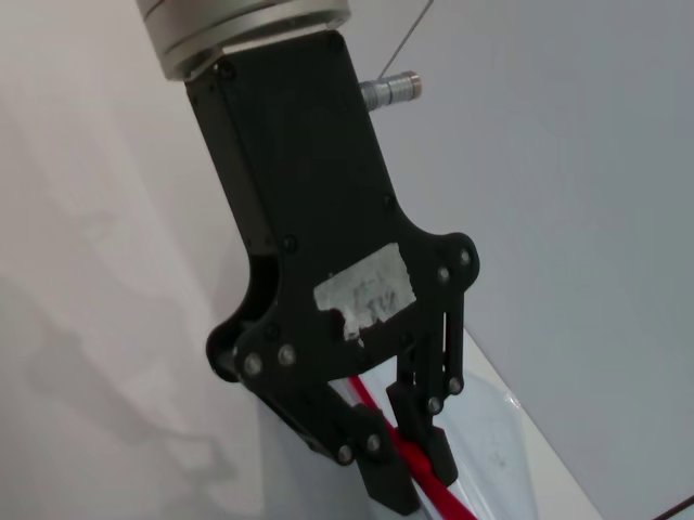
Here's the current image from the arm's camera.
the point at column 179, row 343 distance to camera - 13.1 in.
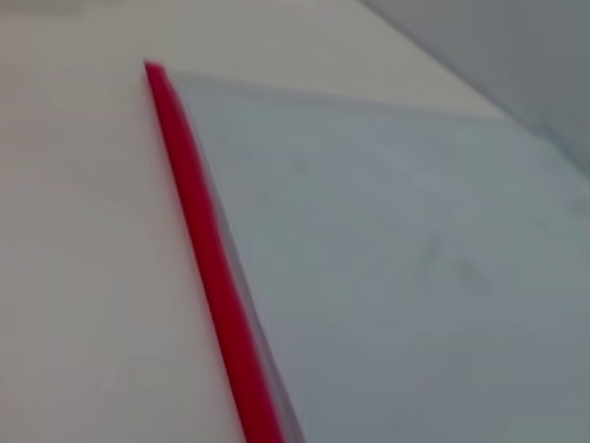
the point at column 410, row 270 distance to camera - 13.0 in.
